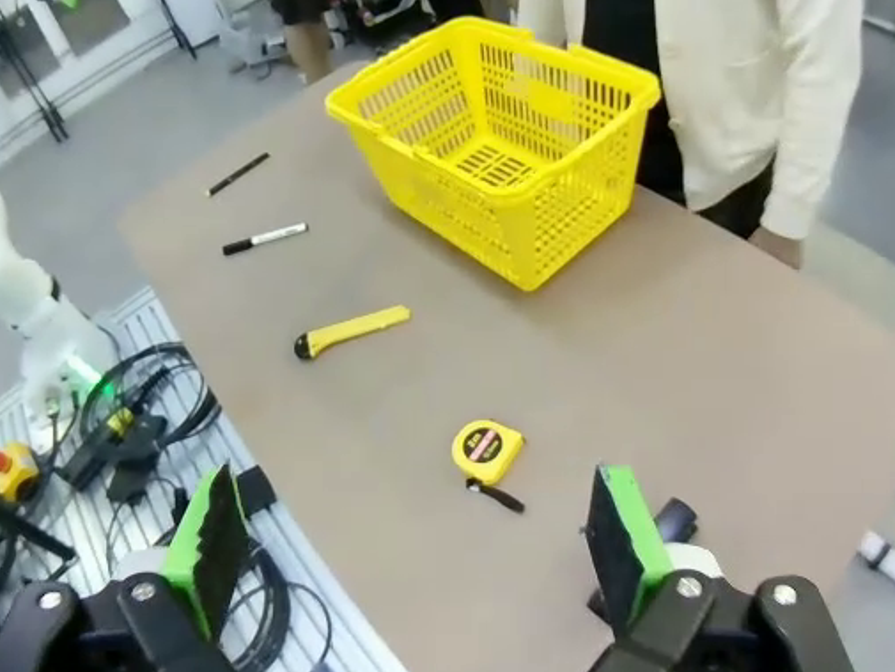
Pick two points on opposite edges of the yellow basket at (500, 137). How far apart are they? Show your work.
Real span ~ 27.5 cm
Edge pixels: (429, 225), (548, 47)
Span in pixels = sqrt((548 - 429)**2 + (225 - 47)**2) = 214 px
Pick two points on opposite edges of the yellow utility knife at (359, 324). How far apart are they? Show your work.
Real span ~ 14.1 cm
Edge pixels: (294, 351), (403, 307)
Span in pixels = sqrt((403 - 294)**2 + (351 - 307)**2) = 118 px
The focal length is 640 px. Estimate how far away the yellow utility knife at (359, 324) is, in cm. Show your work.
Depth = focal length * real span / span in pixels = 640 * 14.1 / 118 = 76.5 cm
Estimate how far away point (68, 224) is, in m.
2.97
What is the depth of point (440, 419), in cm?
66.2
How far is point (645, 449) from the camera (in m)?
0.58
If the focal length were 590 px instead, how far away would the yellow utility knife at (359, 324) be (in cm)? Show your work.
Depth = focal length * real span / span in pixels = 590 * 14.1 / 118 = 70.5 cm
